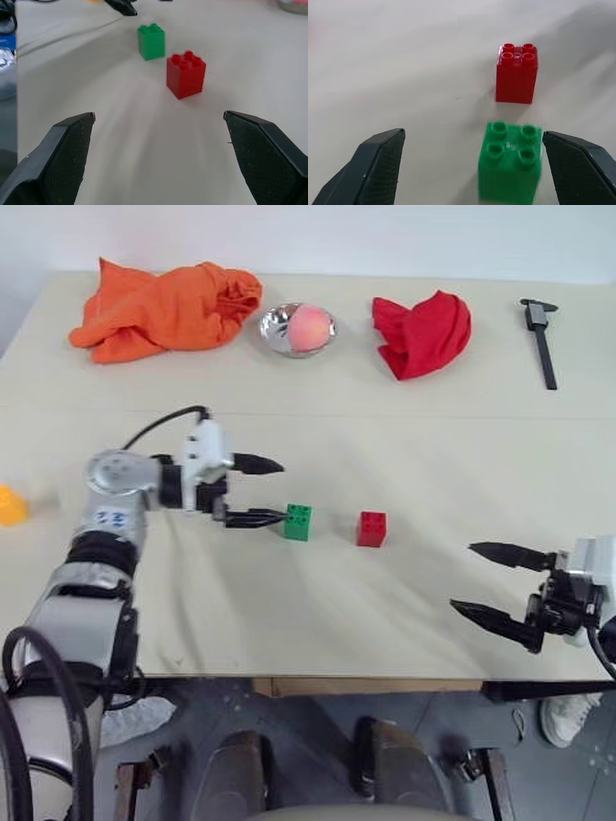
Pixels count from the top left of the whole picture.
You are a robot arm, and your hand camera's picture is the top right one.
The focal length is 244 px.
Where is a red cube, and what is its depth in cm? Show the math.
Location: (517, 73)
Endpoints: (515, 102), (519, 46)
Apparent size = √((519 - 515)² + (102 - 46)²) = 56 px
True size ≈ 4.7 cm
Distance from the camera = focal length × true size / apparent size = 244 × 4.7 / 56 = 20.5 cm
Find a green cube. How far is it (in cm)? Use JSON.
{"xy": [510, 171], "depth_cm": 12.1}
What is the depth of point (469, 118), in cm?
20.0
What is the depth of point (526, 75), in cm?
18.9
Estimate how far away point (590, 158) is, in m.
0.07
